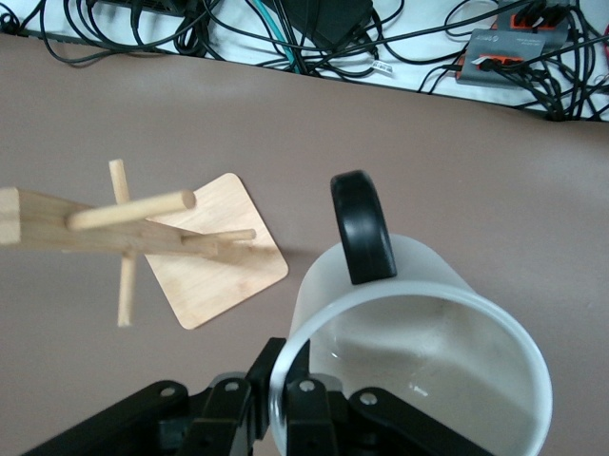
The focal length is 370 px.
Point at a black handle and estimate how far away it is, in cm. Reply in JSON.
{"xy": [362, 226], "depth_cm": 11.7}
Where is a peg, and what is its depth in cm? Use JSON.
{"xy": [133, 212], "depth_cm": 17.3}
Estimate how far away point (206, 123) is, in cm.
51.2
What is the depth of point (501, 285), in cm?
48.1
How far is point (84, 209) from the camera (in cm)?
20.2
